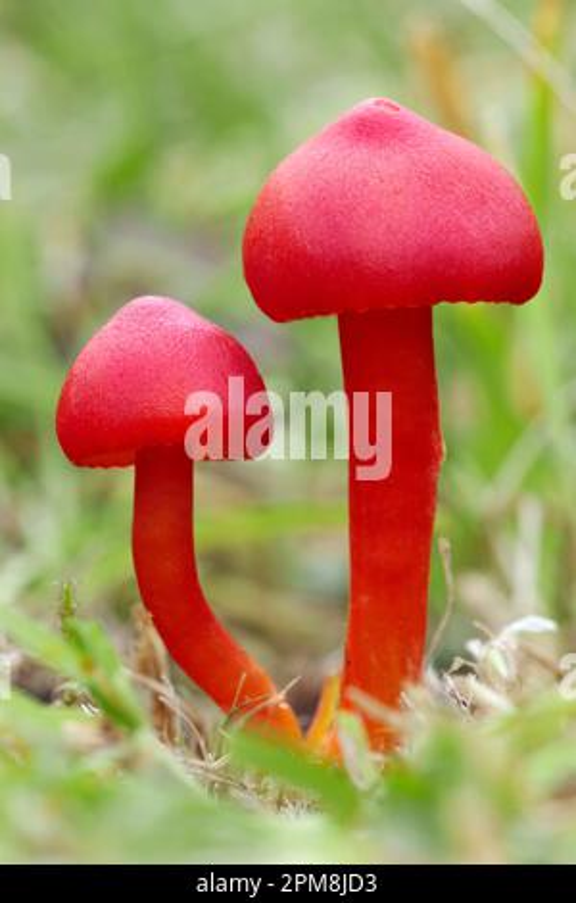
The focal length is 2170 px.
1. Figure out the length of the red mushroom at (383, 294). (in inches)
close to 2.5 inches
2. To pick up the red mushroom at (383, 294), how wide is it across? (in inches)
Probably around 1.1 inches.
